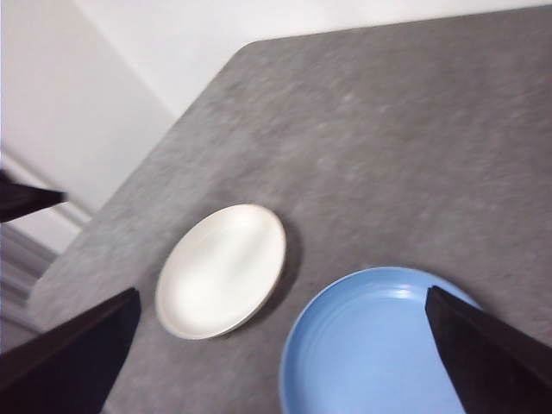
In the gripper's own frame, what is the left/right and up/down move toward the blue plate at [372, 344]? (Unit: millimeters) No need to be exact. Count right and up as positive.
(86, -190)
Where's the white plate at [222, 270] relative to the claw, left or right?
left
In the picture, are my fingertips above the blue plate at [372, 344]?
yes
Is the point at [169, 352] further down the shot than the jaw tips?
yes
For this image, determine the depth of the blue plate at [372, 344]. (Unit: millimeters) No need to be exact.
378
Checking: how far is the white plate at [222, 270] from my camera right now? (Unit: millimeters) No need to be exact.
539
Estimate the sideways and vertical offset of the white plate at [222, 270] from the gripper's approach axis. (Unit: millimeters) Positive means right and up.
(-83, -207)
